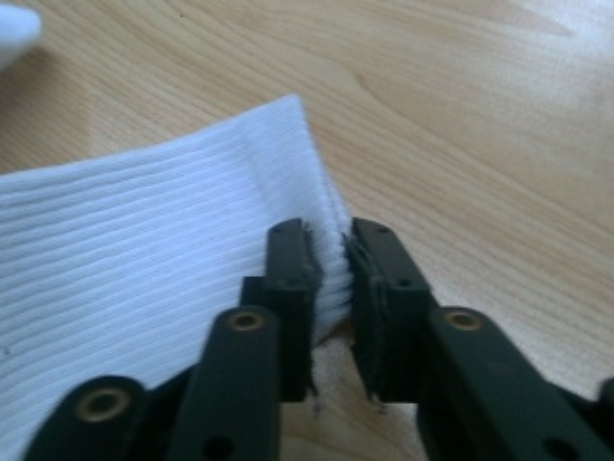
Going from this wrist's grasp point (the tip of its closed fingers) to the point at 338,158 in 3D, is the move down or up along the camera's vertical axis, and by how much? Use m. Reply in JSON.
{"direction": "up", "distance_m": 0.029}

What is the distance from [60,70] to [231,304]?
115 mm

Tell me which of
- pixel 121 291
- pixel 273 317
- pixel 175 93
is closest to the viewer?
pixel 273 317

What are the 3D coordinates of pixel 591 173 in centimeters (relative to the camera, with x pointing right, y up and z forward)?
(8.5, 1.7, 12.7)

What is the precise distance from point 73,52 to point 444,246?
14.5 centimetres

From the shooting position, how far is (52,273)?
97 mm

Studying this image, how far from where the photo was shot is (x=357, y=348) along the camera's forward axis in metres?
0.087

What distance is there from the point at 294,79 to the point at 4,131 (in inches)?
3.93

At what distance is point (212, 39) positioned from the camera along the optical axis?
149 millimetres

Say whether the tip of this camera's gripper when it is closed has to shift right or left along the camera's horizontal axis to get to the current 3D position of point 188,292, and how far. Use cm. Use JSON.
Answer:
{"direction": "left", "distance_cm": 3.2}

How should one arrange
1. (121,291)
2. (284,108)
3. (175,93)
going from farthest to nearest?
(175,93), (284,108), (121,291)

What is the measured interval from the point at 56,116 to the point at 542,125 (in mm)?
159

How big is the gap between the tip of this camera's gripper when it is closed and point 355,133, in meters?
0.044

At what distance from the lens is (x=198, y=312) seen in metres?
0.094

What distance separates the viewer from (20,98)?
141 mm

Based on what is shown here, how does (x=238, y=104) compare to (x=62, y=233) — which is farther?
(x=238, y=104)

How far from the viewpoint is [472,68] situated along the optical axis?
5.58 inches

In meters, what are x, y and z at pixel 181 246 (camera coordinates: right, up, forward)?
(-0.031, -0.004, 0.101)

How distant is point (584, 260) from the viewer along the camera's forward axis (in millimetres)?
118

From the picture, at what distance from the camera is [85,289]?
0.095 meters

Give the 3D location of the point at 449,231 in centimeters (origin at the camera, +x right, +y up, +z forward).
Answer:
(4.1, 0.0, 12.1)

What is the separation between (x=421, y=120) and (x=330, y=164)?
0.116 ft

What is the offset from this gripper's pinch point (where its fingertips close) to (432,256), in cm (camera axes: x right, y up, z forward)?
(3.1, -0.1, 0.6)

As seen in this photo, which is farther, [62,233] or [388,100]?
[388,100]

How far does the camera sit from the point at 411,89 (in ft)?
0.456

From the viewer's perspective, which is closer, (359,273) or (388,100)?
(359,273)

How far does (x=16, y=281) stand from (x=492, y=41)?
16.2 centimetres
